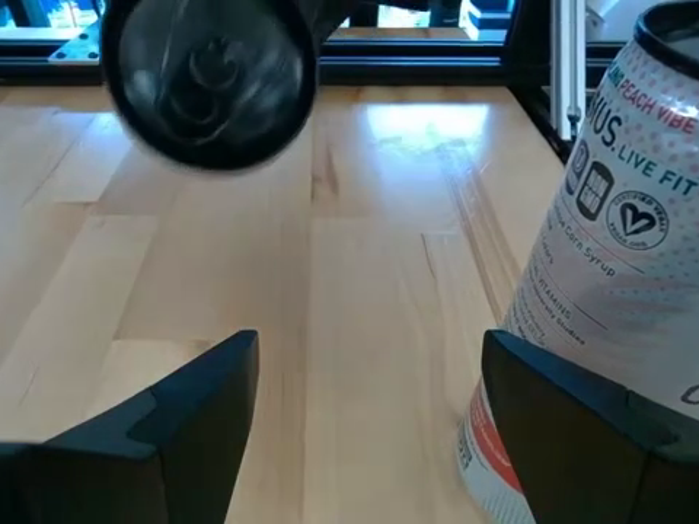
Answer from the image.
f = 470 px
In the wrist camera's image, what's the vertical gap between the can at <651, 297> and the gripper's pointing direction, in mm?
up by 21 millimeters
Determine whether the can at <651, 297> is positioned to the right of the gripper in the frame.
yes
